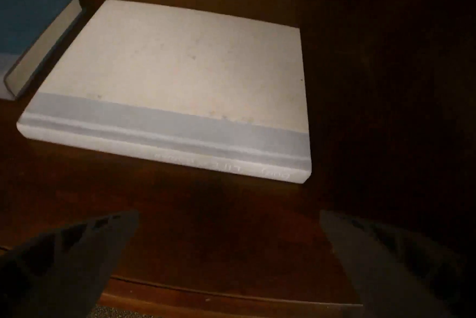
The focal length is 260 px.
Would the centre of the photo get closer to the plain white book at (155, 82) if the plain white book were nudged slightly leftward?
no
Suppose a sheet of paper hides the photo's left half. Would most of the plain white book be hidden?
yes
